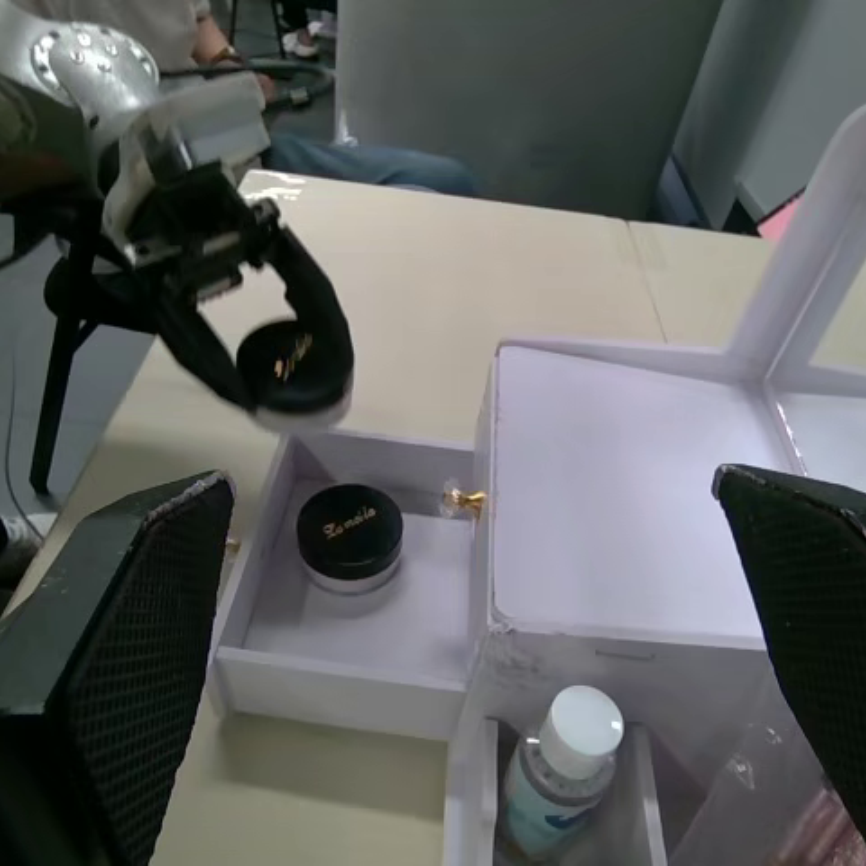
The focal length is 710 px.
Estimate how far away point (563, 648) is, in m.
0.235
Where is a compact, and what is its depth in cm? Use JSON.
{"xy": [349, 527], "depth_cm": 35.0}
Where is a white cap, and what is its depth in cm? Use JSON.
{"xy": [581, 735], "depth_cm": 21.5}
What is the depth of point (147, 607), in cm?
7.0
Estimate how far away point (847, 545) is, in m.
0.075
